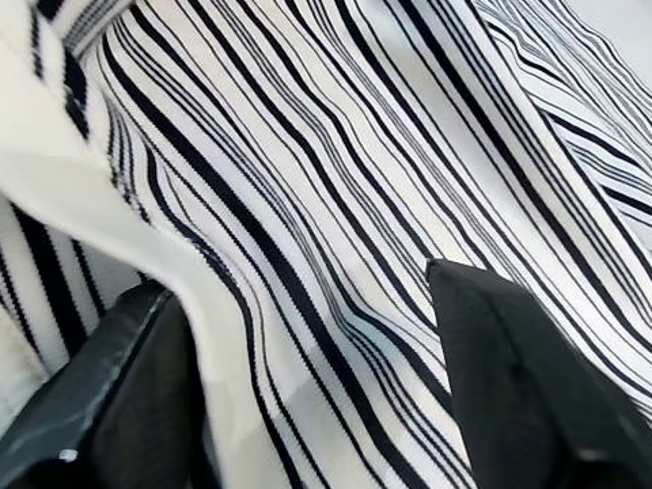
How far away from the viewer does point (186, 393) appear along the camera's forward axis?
0.08 metres

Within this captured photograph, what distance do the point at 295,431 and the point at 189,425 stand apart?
0.03 meters

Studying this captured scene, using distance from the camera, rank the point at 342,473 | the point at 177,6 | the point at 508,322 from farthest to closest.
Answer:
1. the point at 177,6
2. the point at 342,473
3. the point at 508,322

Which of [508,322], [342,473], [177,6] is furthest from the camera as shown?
[177,6]

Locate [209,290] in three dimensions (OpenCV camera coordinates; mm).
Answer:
(-23, 9, 83)

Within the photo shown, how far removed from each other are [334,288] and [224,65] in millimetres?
87

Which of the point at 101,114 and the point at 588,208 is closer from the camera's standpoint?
the point at 101,114

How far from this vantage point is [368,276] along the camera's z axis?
0.417 ft

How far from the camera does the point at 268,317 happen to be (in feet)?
0.34

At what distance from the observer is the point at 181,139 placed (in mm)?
123

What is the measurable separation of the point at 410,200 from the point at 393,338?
0.06 m

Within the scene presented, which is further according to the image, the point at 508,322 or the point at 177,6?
the point at 177,6

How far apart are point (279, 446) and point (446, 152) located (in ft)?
0.43

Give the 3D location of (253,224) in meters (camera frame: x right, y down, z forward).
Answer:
(-0.021, -0.006, 0.119)

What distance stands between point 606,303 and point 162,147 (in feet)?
0.58

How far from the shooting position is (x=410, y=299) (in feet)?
0.42

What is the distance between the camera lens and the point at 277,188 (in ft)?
0.42

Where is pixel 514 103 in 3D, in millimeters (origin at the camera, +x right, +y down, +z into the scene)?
(85, -63, 186)

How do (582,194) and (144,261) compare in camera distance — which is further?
(582,194)

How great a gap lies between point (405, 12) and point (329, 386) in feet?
0.56

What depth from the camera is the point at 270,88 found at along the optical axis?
148 mm

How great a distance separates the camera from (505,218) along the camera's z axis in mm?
168

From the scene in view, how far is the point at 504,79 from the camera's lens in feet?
0.61
